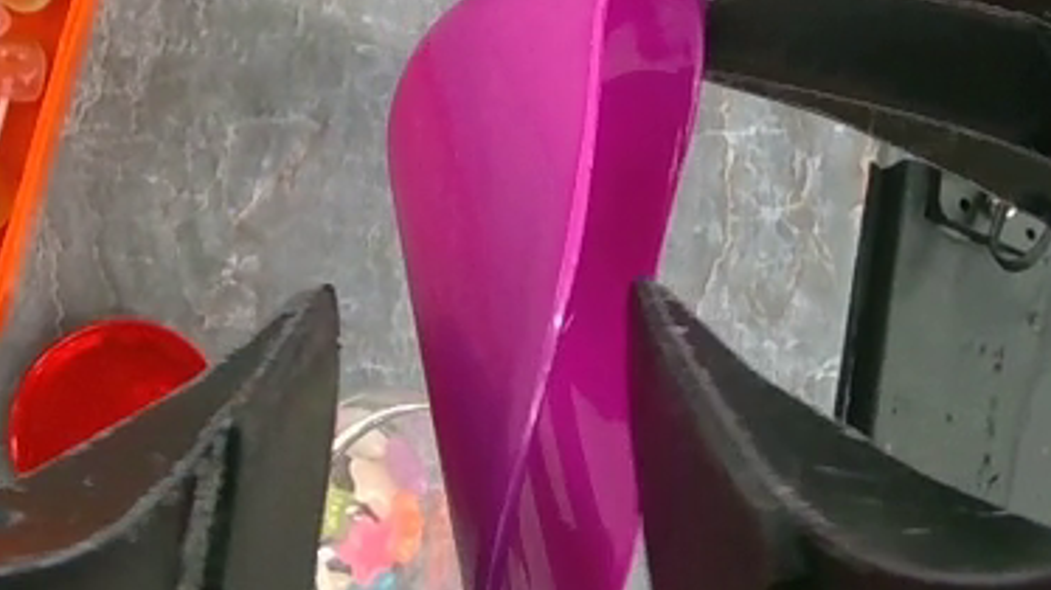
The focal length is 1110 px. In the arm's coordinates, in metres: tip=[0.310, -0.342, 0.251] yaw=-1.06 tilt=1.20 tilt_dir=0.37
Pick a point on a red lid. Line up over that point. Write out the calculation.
Red lid: at (111, 366)
Spot straight below the gripper: (478, 310)
Error right in the picture ~ -0.044 m
Error up in the picture ~ 0.016 m (measured parallel to the ground, though from here the point appears below the landing spot)
Picture right, in the arm's axes = (cos(yaw), sin(yaw)) = (cos(-1.06), sin(-1.06)) = (0.489, -0.872)
Picture up, in the arm's axes = (-sin(yaw), cos(yaw)) = (0.872, 0.489)
Move = error right * picture right + error up * picture up = -0.044 * (0.489, -0.872) + 0.016 * (0.872, 0.489) = (-0.008, 0.046) m
New position = tip + move = (0.310, -0.342) + (-0.008, 0.046) = (0.302, -0.296) m
Length of the move = sqrt((-0.008)**2 + 0.046**2) = 0.047 m
Lined up before the move (within 0.02 m)? 0.047 >= 0.02, so no
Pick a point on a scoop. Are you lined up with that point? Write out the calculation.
Scoop: at (540, 125)
Spot straight below the gripper: (478, 310)
Error right in the picture ~ 0.003 m
Error up in the picture ~ 0.022 m
Picture right, in the arm's axes = (cos(yaw), sin(yaw)) = (cos(-1.06), sin(-1.06)) = (0.489, -0.872)
Picture up, in the arm's axes = (-sin(yaw), cos(yaw)) = (0.872, 0.489)
Move = error right * picture right + error up * picture up = 0.003 * (0.489, -0.872) + 0.022 * (0.872, 0.489) = (0.021, 0.008) m
New position = tip + move = (0.310, -0.342) + (0.021, 0.008) = (0.331, -0.334) m
Length of the move = sqrt(0.021**2 + 0.008**2) = 0.022 m
Lined up (within 0.02 m)? 0.022 >= 0.02, so no
